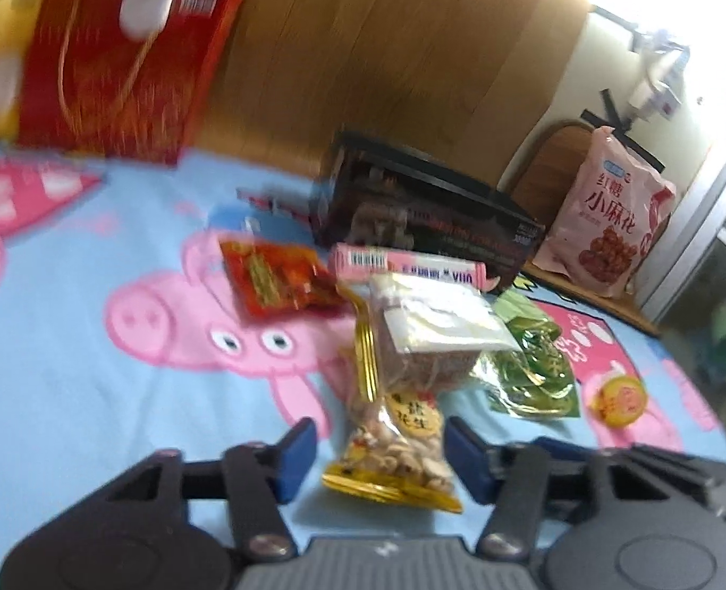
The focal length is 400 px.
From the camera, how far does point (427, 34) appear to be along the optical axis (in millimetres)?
408

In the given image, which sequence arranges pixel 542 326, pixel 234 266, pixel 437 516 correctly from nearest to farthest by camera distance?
1. pixel 437 516
2. pixel 234 266
3. pixel 542 326

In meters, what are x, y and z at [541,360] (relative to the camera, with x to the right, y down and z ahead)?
(0.131, 0.046, 0.268)

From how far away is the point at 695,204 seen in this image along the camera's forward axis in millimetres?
574

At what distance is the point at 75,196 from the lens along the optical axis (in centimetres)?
25.9

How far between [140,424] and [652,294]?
35.35 inches

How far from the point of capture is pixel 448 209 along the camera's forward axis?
327 millimetres

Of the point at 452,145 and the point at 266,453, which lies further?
the point at 452,145

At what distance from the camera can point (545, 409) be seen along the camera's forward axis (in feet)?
0.806

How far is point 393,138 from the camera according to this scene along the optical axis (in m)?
0.500

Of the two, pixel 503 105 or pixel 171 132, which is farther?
pixel 503 105

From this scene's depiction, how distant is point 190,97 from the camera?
33.3 cm

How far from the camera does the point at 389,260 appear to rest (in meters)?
0.264

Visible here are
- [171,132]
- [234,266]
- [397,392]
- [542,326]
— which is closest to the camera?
[397,392]

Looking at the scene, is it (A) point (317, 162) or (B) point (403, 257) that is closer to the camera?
(B) point (403, 257)

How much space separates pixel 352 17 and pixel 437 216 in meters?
0.288

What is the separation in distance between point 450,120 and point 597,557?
1.730 feet

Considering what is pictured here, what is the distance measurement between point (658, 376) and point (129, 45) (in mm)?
720

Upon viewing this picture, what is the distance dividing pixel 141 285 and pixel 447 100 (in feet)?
1.406

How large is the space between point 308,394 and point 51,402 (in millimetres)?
130

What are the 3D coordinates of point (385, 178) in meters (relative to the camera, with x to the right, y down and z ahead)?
(0.017, -0.093, 0.304)

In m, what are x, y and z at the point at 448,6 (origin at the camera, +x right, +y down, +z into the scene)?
(0.096, -0.359, 0.383)

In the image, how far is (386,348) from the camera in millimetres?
197
